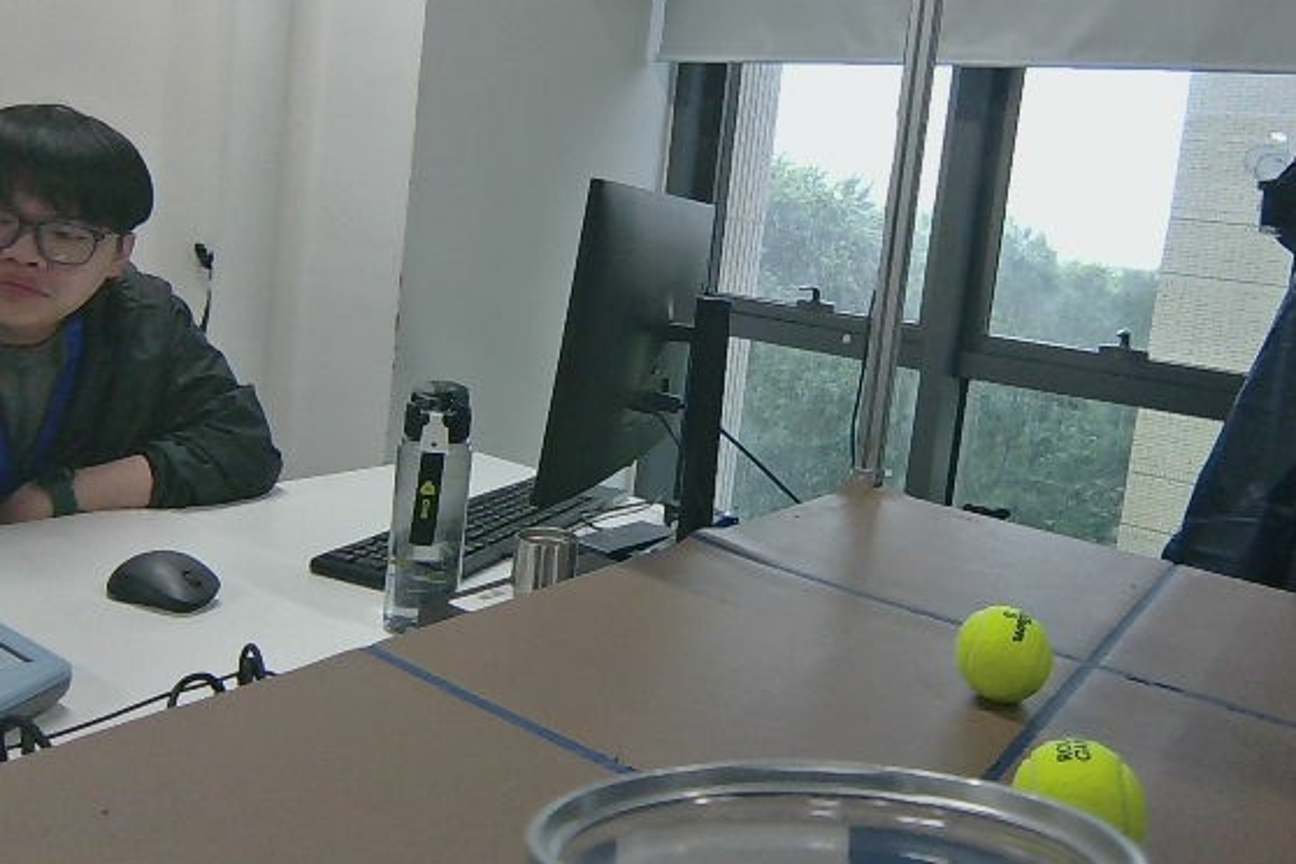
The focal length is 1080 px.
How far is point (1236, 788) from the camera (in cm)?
68.8
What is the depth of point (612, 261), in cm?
105.8
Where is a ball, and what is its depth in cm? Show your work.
Location: (1004, 656)
Edges: (1004, 607), (1004, 702)
Apparent span = 702 − 607 = 95 px
True span ≈ 6.5 cm
Distance = focal length × true span ÷ apparent span = 1080 × 6.5 ÷ 95 = 73.9 cm
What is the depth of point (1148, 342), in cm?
267.0
